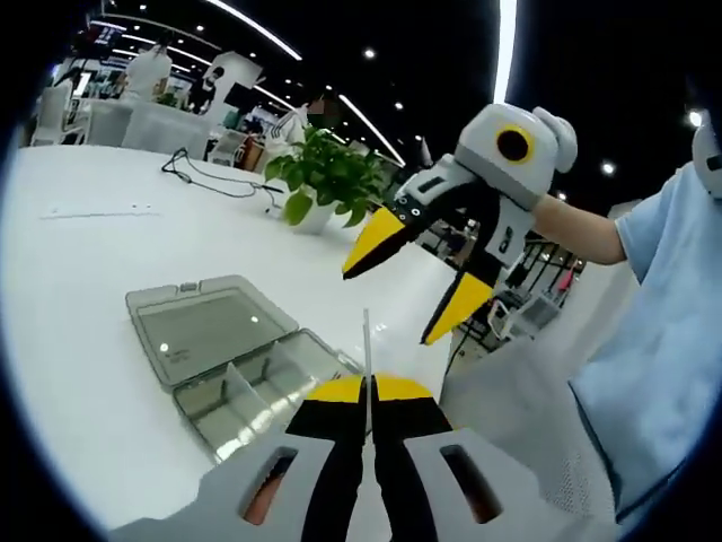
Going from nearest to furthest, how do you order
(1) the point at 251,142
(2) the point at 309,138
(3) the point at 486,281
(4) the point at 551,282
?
(3) the point at 486,281
(2) the point at 309,138
(1) the point at 251,142
(4) the point at 551,282

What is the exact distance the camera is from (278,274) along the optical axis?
1.294ft

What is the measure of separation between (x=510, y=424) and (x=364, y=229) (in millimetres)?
279

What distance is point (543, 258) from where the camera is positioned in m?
4.507

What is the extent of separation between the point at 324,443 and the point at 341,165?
0.627 meters

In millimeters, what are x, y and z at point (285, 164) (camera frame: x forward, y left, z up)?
(571, 218, 283)

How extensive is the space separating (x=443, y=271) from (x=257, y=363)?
4.360ft

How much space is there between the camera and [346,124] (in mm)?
4885

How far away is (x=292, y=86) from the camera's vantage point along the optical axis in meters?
3.906

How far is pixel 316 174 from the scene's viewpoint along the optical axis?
0.581 meters

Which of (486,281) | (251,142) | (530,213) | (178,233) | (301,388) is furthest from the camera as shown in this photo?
(251,142)

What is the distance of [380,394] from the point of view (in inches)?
3.33

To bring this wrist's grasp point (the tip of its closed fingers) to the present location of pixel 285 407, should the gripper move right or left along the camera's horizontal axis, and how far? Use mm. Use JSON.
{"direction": "left", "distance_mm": 80}

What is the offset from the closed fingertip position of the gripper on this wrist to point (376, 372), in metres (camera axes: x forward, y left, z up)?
(0.191, -0.009, -0.082)

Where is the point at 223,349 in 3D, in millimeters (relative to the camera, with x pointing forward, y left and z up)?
(177, 128, -71)

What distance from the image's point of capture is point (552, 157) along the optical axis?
0.357ft

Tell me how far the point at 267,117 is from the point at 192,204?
15.793 ft

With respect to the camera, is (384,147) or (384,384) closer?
(384,384)

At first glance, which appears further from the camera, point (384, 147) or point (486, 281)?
point (384, 147)

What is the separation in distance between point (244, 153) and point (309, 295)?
13.110ft

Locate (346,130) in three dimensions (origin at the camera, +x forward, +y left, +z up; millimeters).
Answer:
(4966, 483, 3308)

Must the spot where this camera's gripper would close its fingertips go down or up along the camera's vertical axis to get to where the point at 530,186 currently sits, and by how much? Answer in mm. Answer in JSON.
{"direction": "up", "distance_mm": 116}

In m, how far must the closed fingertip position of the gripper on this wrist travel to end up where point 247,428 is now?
0.129

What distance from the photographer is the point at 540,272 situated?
4.190 m

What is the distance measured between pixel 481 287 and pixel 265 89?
5.967 meters

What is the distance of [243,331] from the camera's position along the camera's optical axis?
0.212 metres

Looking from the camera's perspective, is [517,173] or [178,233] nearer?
[517,173]
